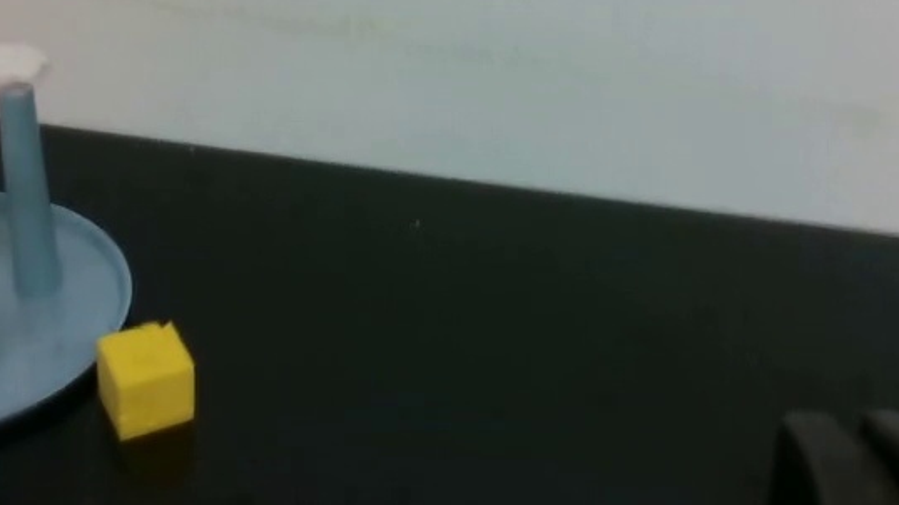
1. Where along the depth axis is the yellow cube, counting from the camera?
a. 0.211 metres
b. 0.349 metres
b
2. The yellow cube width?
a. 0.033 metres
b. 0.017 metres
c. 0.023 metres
a
